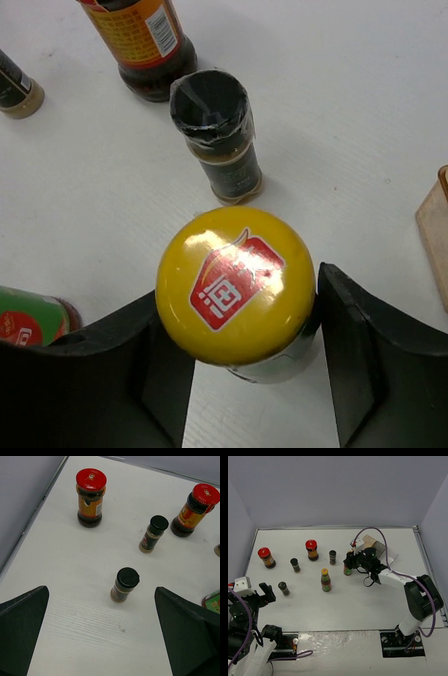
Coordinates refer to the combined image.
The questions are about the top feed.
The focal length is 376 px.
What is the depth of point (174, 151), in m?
0.305
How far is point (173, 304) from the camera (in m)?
0.089
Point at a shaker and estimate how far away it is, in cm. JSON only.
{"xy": [217, 134], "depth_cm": 19.0}
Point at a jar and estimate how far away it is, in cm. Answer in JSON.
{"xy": [141, 40], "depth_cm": 26.0}
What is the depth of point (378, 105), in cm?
30.1
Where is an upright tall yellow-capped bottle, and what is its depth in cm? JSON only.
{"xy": [236, 282], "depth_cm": 9.0}
